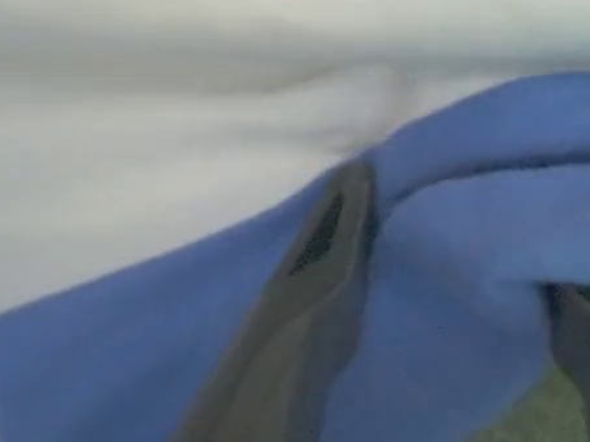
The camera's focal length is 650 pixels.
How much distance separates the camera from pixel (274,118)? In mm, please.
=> I'd say 102 mm.
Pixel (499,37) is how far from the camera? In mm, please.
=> Roughly 82 mm.
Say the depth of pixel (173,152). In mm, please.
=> Somewhere near 106 mm.
